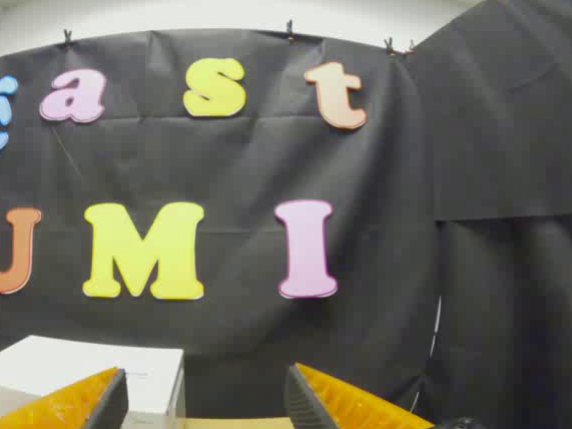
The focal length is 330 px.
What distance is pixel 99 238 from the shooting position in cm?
79.0

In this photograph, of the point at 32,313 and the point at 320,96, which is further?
the point at 320,96

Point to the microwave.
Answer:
[64, 381]

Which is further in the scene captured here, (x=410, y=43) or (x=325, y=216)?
(x=410, y=43)

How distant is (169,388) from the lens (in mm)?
446

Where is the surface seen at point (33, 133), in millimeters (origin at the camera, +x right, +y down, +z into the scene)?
(-751, -319, 737)

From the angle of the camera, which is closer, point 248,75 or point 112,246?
point 112,246

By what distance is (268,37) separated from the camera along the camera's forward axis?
99.7 cm

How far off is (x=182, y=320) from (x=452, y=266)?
0.836m

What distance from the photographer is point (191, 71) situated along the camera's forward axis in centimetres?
92.0

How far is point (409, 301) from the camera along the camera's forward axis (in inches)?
36.56

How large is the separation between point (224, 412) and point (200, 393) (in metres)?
0.106

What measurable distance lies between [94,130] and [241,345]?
85.3cm

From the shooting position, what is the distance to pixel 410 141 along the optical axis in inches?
39.78

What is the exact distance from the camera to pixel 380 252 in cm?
93.5

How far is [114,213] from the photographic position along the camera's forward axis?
81.5 centimetres

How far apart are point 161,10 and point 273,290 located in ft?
4.067

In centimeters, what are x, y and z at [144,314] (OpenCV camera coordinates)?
(-38.0, 31.2, 77.7)
